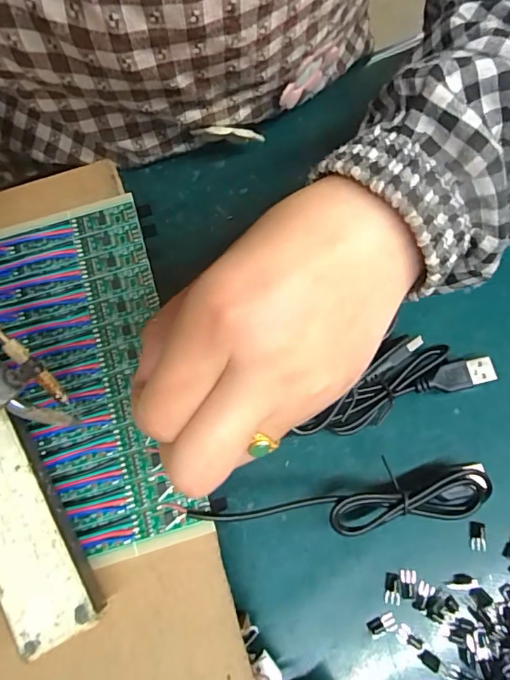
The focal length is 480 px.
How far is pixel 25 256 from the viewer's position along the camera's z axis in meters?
0.234

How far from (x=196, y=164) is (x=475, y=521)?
24.3cm

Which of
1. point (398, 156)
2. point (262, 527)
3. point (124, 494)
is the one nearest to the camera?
point (398, 156)

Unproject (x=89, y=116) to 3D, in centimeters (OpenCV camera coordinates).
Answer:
(-8.1, -10.9, 23.2)

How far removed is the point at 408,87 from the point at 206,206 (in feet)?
0.444

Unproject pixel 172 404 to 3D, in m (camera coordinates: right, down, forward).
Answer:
(-0.027, 0.021, 0.153)

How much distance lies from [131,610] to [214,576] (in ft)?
0.113

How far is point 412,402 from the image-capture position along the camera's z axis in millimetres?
242

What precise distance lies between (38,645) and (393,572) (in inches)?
5.82

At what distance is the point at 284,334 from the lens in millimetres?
148

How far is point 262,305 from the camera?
14.7 centimetres

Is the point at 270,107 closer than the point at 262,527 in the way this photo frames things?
No

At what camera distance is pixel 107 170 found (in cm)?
24.8

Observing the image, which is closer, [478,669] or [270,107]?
[478,669]

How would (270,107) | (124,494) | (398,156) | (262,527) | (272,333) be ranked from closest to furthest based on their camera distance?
(272,333), (398,156), (124,494), (262,527), (270,107)

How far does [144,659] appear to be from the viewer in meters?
0.181

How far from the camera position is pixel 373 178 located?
0.541 ft

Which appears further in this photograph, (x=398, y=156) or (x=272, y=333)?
(x=398, y=156)

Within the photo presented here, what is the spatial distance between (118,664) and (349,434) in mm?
137

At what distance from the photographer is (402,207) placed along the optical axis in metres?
0.164

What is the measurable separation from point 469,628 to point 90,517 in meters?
0.170

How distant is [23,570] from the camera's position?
17.0 centimetres

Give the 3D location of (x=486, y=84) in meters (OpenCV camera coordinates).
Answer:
(0.082, -0.090, 0.168)
